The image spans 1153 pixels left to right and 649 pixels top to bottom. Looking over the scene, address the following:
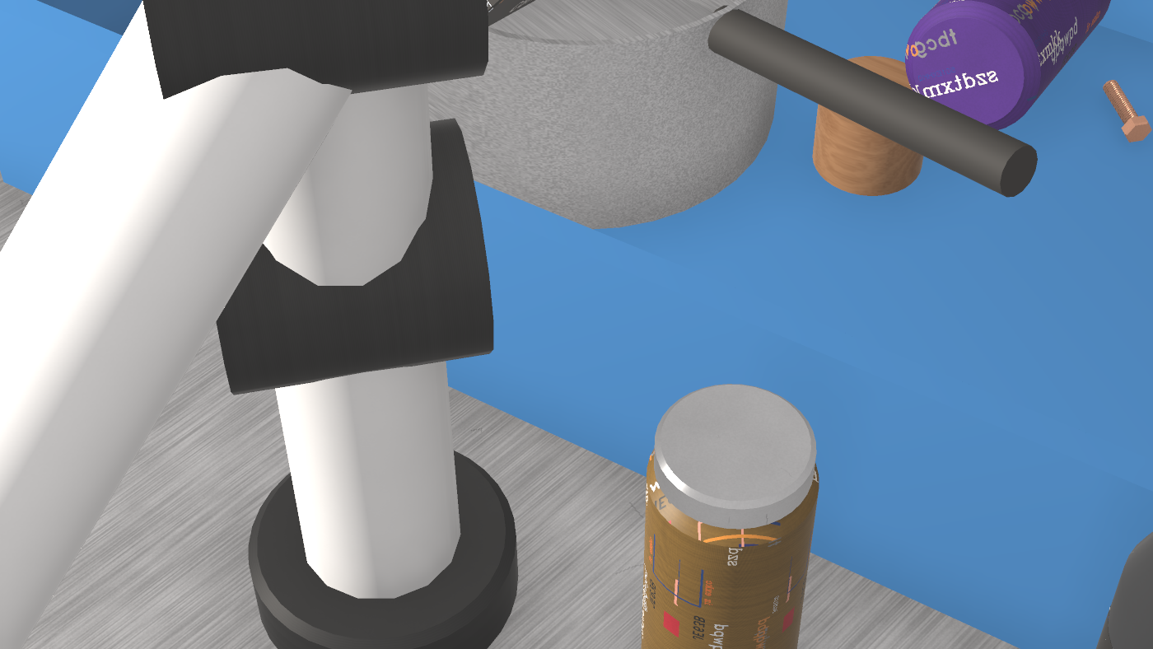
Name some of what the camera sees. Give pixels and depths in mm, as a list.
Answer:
- bolt [1127, 113]: 972 mm

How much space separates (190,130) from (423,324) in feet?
0.44

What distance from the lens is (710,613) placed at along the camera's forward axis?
697 millimetres

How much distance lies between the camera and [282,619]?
0.75m

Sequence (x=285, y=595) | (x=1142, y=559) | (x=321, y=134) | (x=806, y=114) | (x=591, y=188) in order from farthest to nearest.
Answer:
(x=806, y=114)
(x=591, y=188)
(x=285, y=595)
(x=1142, y=559)
(x=321, y=134)

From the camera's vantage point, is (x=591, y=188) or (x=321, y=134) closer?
(x=321, y=134)

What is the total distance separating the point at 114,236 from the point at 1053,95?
608 millimetres

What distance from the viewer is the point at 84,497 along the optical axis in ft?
1.81

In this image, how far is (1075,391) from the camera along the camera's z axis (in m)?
0.86

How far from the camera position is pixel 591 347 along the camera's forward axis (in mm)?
792

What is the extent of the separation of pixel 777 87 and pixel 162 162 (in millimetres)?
535

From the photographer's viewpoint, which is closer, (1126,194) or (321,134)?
(321,134)

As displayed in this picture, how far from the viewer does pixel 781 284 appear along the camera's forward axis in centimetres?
90.6

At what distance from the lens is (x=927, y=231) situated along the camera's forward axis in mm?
929

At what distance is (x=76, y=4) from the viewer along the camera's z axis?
938mm

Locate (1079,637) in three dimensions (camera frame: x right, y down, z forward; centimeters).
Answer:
(19.4, 12.1, 74.8)

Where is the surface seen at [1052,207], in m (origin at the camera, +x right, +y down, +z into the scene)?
(0.230, -0.057, 0.940)

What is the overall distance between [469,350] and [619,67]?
249 mm
